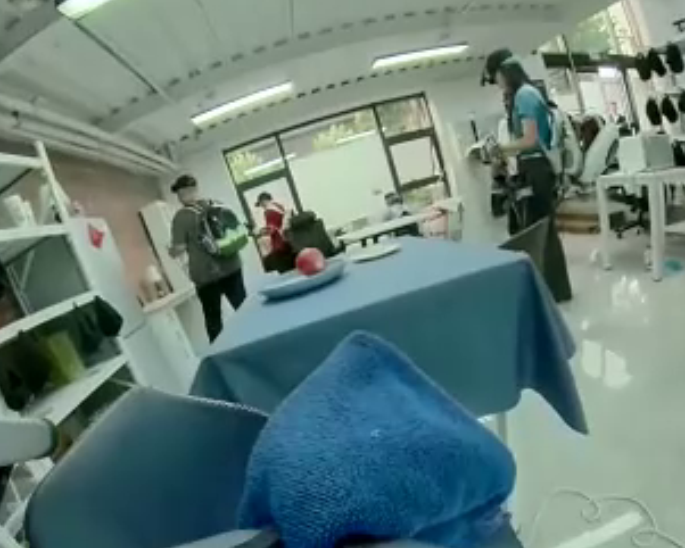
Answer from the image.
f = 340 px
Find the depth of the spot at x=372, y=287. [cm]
66.1 centimeters
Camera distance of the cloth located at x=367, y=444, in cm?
10.2 centimeters
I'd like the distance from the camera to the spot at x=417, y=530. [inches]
3.5 inches
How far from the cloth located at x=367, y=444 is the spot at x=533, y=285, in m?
0.579 meters
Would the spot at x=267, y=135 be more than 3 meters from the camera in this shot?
yes
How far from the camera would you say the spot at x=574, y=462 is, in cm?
93.4 centimeters
